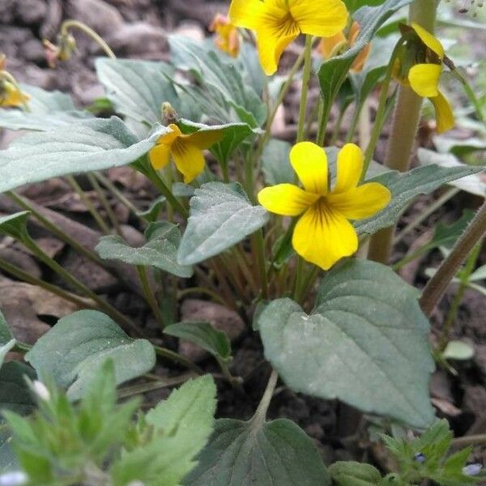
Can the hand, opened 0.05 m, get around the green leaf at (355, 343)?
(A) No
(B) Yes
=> (B) Yes
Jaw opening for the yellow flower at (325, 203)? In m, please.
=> 0.018 m.
